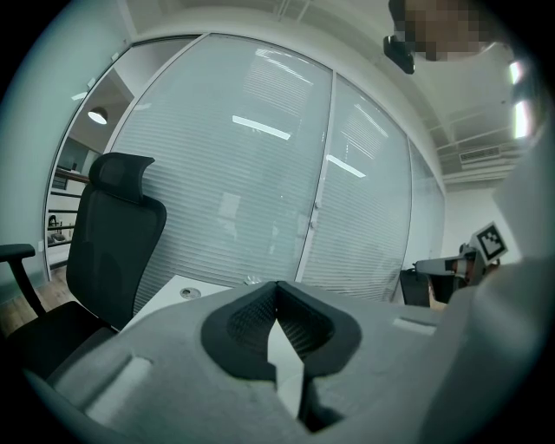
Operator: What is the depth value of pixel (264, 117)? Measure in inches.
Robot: 21.2in.
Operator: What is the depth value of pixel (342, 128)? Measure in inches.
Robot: 26.3in.
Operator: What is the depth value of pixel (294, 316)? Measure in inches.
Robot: 3.2in.
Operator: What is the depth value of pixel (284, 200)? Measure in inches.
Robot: 22.7in.
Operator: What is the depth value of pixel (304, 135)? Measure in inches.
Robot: 23.5in.
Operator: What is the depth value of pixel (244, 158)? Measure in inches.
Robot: 20.6in.
